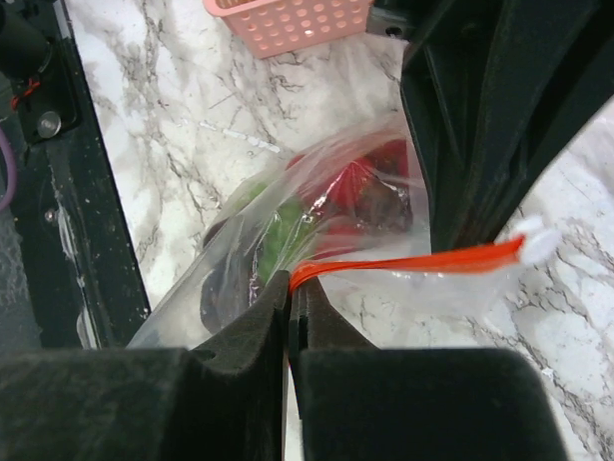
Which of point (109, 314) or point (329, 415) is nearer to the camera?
point (329, 415)

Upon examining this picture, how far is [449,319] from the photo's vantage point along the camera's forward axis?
1.056 feet

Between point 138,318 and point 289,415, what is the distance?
1.210ft

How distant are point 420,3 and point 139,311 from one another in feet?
1.17

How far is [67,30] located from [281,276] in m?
0.48

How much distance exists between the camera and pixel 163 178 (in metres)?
0.40

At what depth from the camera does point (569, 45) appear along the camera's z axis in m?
0.09

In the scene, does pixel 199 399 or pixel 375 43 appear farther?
pixel 375 43

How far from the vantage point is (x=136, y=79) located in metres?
0.42

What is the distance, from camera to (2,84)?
1.501 feet

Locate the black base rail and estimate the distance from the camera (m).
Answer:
(60, 187), 0.422 m

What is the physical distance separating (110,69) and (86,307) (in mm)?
255

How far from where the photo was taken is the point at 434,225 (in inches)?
5.93

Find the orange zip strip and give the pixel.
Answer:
[411, 259]

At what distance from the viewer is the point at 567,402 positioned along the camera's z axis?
0.30 metres

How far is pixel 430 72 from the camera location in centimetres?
13.6

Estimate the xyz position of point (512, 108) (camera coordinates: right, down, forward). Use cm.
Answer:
(5.7, -3.4, 10.6)

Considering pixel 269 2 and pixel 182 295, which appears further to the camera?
pixel 182 295

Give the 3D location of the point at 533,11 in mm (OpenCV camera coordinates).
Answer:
(52, -51, 89)
